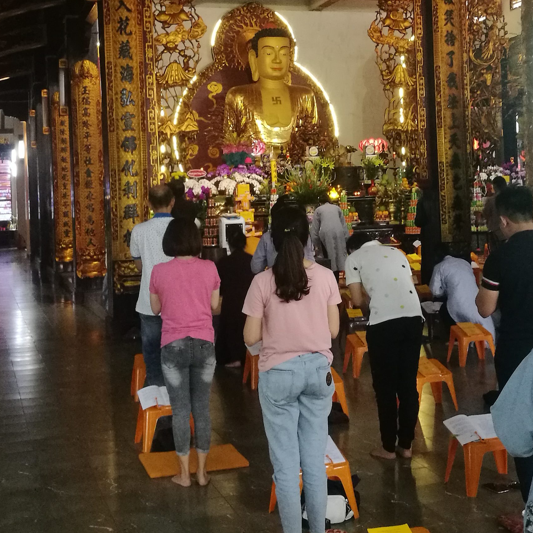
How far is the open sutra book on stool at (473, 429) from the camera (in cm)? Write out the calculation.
Edges: (445, 426), (491, 416)
Physical span across the view ≈ 20.7 cm
Apparent span = √((491 - 445)² + (426 - 416)²) = 47 px
Focal length ≈ 870 px
Depth = focal length × physical span / apparent span = 870 × 20.7 / 47 = 383.2 cm
